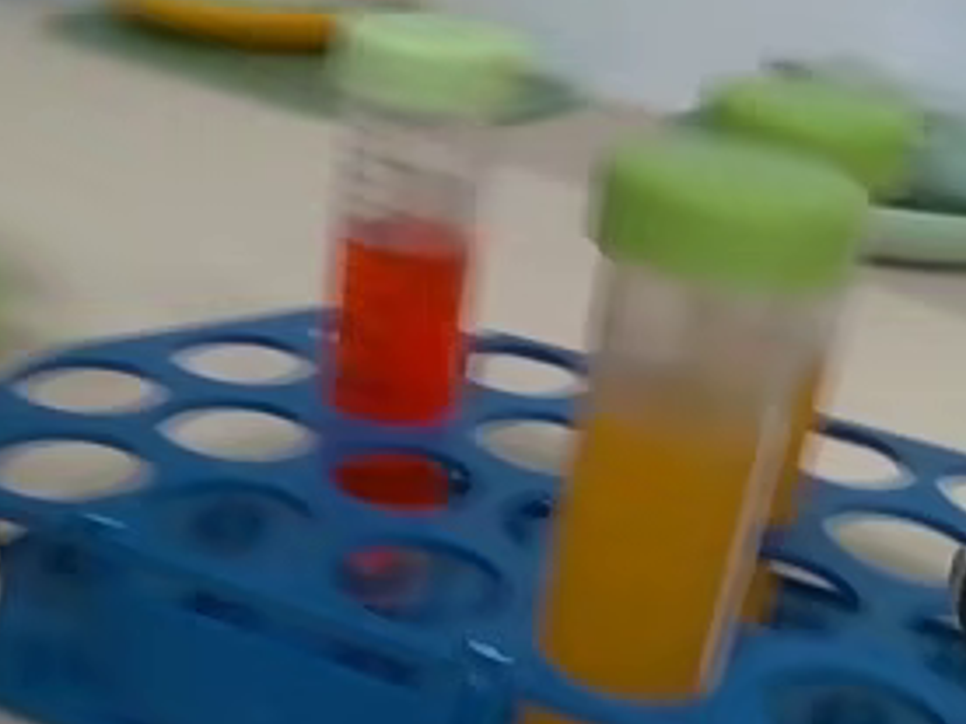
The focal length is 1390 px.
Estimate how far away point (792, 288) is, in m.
0.170
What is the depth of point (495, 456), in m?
0.272
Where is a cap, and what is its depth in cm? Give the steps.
Location: (694, 204)
Edge pixels: (600, 186), (857, 238)
Apparent size = √((857 - 600)² + (238 - 186)²) = 262 px
Actual size ≈ 3.2 cm
Depth = focal length × actual size / apparent size = 1390 × 3.2 / 262 = 17.0 cm
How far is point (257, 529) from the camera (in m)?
0.244
